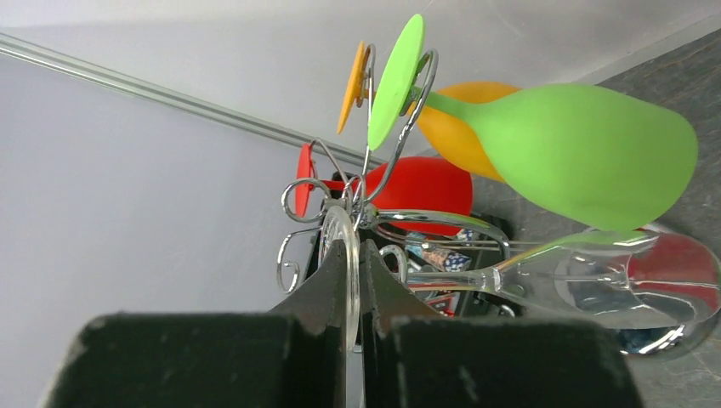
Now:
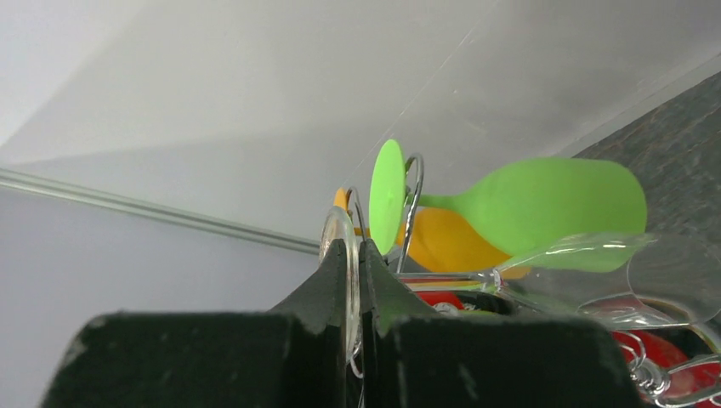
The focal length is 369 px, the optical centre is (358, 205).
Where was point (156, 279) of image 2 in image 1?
[166, 164]
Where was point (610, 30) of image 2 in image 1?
out of view
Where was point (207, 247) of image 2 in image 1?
[217, 138]
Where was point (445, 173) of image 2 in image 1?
[471, 81]
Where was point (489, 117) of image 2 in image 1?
[531, 17]
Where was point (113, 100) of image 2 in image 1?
out of view
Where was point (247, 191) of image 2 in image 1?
[257, 82]
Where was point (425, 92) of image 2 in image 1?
out of view
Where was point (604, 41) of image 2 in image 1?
out of view
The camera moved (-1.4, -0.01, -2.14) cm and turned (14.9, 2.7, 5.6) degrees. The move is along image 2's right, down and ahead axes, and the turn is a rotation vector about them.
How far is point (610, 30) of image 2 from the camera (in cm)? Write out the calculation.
In image 1: out of view, so can't triangulate
Depth ≈ 38.4 cm
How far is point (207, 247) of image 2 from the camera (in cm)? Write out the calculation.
In image 1: (217, 138)
Lens distortion: small
Corrected for the turn = (217, 138) rotated by (-14.9, -2.7, -5.6) degrees = (197, 249)
Disparity in x = 197 - 207 = -10 px
Pixels from centre = 197 - 358 = -161 px
Depth = (focal length · move right - pixels from centre · move ahead) / disparity = (369 · (-1.4) - (-161) · (-2.14)) / (-10) = (-516.6 - 344.54) / (-10) = -861.14 / (-10) = 86.1 cm
